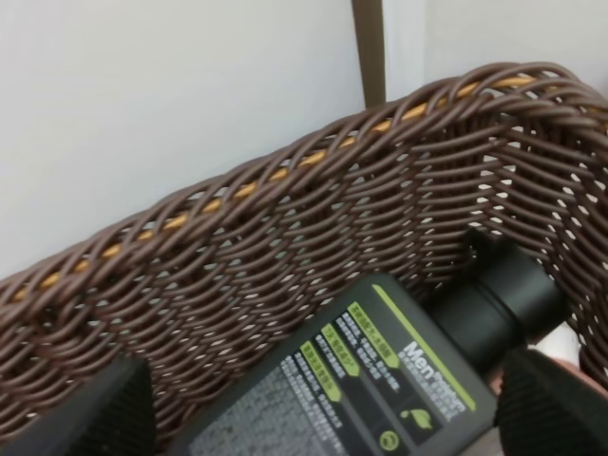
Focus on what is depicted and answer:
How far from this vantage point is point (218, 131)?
0.985ft

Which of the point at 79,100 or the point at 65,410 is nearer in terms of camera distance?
the point at 65,410

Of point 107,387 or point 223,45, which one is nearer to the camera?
point 107,387

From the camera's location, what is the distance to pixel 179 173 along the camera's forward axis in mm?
305

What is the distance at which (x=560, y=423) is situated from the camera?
98 mm

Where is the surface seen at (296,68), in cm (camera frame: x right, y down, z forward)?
(-0.6, -8.4, 29.8)

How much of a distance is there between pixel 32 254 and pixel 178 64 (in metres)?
0.12

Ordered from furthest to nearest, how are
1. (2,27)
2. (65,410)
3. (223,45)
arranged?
(223,45) → (2,27) → (65,410)

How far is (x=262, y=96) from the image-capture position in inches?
11.78

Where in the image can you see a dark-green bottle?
(370,389)

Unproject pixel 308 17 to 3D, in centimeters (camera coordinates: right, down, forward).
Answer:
(0.0, -10.5, 28.5)

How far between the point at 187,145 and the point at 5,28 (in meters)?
0.10

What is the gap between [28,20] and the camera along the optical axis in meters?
0.23

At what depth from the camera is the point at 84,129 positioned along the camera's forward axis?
27.9 cm

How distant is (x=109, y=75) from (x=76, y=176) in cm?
5.6

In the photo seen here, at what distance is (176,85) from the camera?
0.28m

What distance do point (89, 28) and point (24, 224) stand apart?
10.9cm

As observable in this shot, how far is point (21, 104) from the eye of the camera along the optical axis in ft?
0.85
